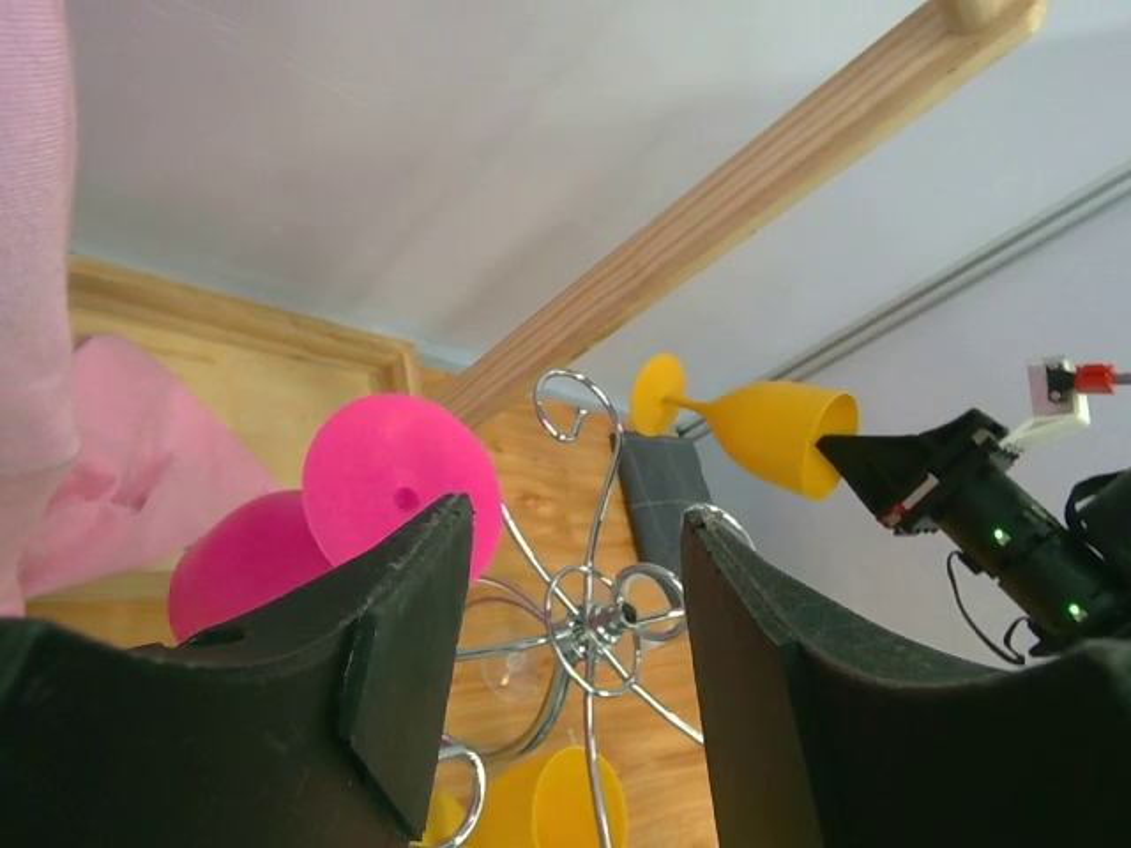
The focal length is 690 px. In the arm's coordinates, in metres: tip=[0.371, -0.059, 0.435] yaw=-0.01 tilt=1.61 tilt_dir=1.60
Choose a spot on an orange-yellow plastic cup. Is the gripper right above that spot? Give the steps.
Orange-yellow plastic cup: at (523, 808)
Spot straight below the gripper: (72, 834)
Error right in the picture ≈ 0.201 m
Error up in the picture ≈ 0.027 m
Picture right, in the arm's axes = (cos(yaw), sin(yaw)) = (cos(-0.01), sin(-0.01)) = (1.000, -0.010)
Picture up, in the arm's axes = (-sin(yaw), cos(yaw)) = (0.010, 1.000)
Move = error right × picture right + error up × picture up = 0.201 × (1.000, -0.010) + 0.027 × (0.010, 1.000) = (0.201, 0.025) m
Goal = tip + move = (0.371, -0.059) + (0.201, 0.025) = (0.572, -0.034) m
Distance to move = √(0.201² + 0.025²) = 0.203 m
Lined up (within 0.02 m)? 0.203 ≥ 0.02, so no
